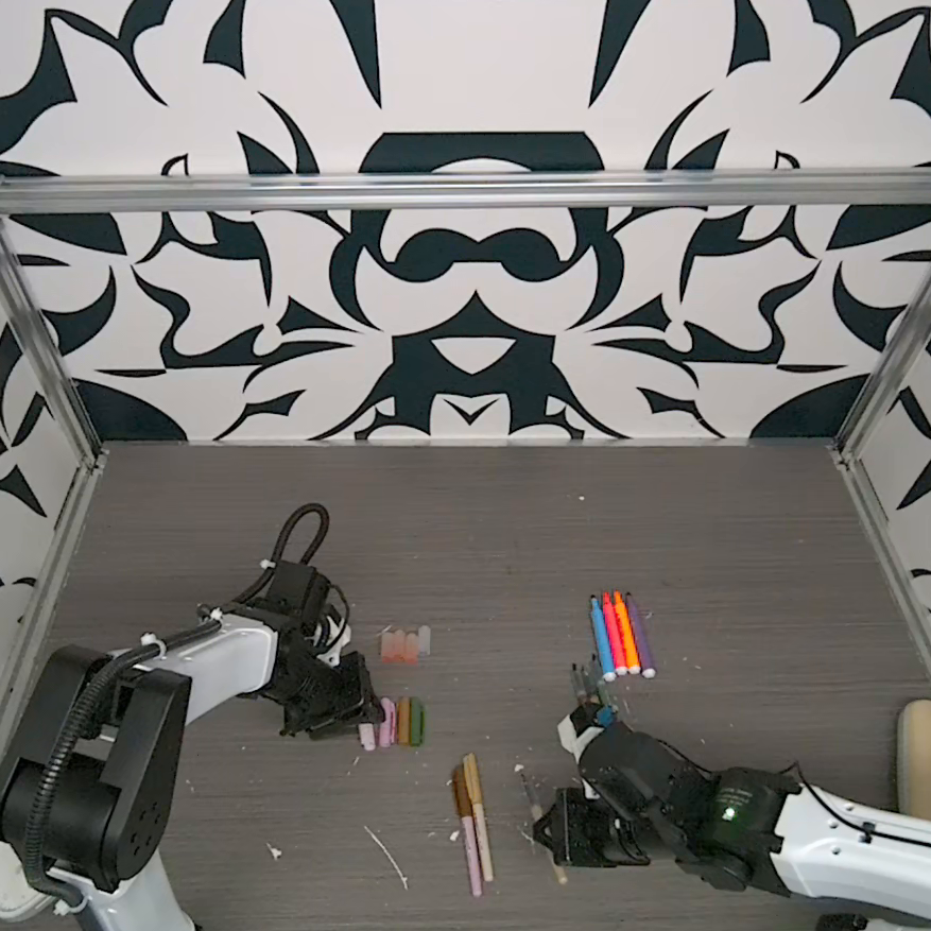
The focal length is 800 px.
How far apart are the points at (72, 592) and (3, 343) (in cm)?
34.0
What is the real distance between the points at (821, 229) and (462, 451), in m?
0.564
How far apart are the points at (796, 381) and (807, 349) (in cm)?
5.9
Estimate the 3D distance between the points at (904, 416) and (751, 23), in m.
0.593
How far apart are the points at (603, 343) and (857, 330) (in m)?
0.354
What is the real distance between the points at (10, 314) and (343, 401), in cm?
45.9
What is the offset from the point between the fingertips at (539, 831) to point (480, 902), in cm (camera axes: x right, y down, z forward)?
-6.0, 7.5, 0.7
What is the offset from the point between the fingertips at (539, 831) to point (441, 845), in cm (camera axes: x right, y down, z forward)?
-9.9, 3.1, 4.4
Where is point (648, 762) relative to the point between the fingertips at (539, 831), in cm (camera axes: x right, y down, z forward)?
6.0, -12.5, -18.7
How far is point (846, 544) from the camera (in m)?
1.130
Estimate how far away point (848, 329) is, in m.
1.130
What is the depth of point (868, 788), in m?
0.897
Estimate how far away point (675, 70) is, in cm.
86.3
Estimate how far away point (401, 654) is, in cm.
99.4
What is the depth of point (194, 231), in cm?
100.4
